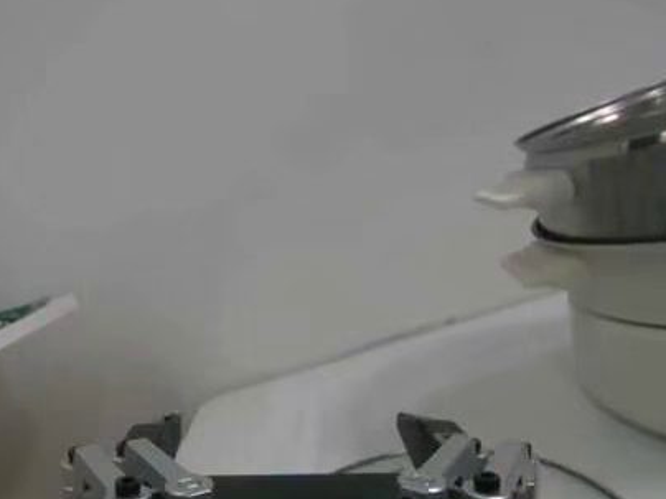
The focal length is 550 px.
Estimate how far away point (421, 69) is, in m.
0.657
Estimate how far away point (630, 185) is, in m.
0.313
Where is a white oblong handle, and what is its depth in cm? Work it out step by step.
Pixel: (538, 190)
Edge pixels: (482, 191), (574, 191)
Size in the image = 574 - 482 = 92 px
Physical size ≈ 6.5 cm
Distance from the camera = focal length · physical size / size in the image = 550 · 6.5 / 92 = 38.9 cm
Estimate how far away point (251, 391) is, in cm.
73.6
